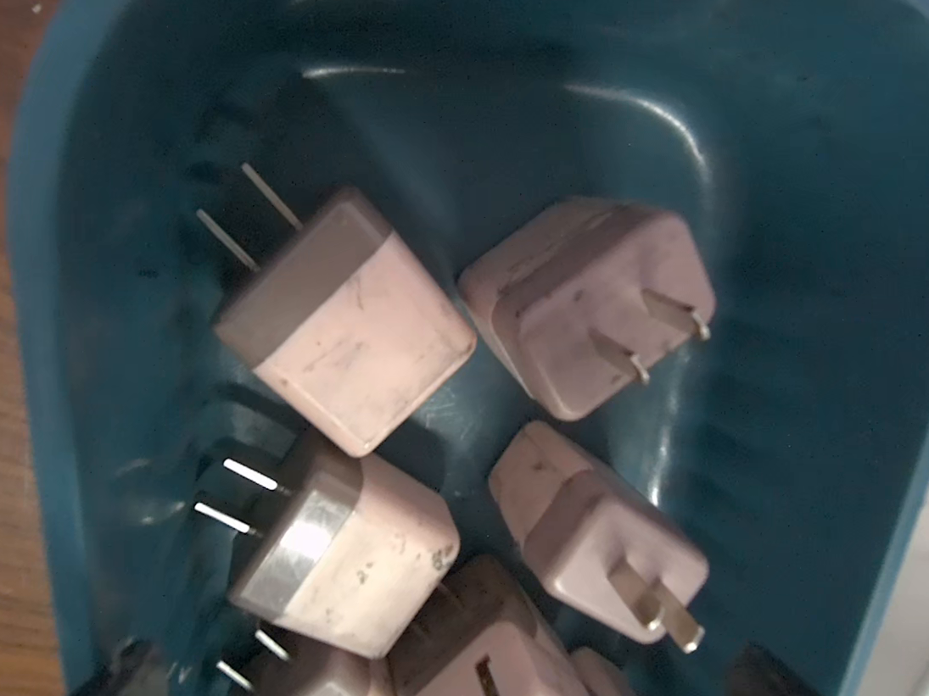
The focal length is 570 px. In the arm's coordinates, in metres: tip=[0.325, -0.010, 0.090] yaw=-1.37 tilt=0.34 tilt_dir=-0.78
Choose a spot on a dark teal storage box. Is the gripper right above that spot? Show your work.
Dark teal storage box: at (467, 29)
Going straight down, the gripper lands at: (385, 483)
Gap right in the image ≈ 0.022 m
Gap up in the image ≈ 0.094 m
Image right, in the arm's axes = (cos(yaw), sin(yaw)) = (cos(-1.37), sin(-1.37)) = (0.199, -0.980)
Image up, in the arm's axes = (-sin(yaw), cos(yaw)) = (0.980, 0.199)
Move = gap right · image right + gap up · image up = 0.022 · (0.199, -0.980) + 0.094 · (0.980, 0.199) = (0.096, -0.003) m
Goal = tip + move = (0.325, -0.010) + (0.096, -0.003) = (0.421, -0.013) m
Distance to move = √(0.096² + (-0.003)²) = 0.096 m
Lined up (within 0.02 m)? 0.096 ≥ 0.02, so no
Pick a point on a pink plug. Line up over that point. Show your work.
Pink plug: at (609, 555)
Going straight down, the gripper lands at: (385, 483)
Gap right in the image ≈ 0.046 m
Gap up in the image ≈ -0.011 m
Image right, in the arm's axes = (cos(yaw), sin(yaw)) = (cos(-1.37), sin(-1.37)) = (0.199, -0.980)
Image up, in the arm's axes = (-sin(yaw), cos(yaw)) = (0.980, 0.199)
Move = gap right · image right + gap up · image up = 0.046 · (0.199, -0.980) + (-0.011) · (0.980, 0.199) = (-0.002, -0.047) m
Goal = tip + move = (0.325, -0.010) + (-0.002, -0.047) = (0.323, -0.057) m
Distance to move = √((-0.002)² + (-0.047)²) = 0.047 m
Already lined up (within 0.02 m)? 0.047 ≥ 0.02, so no
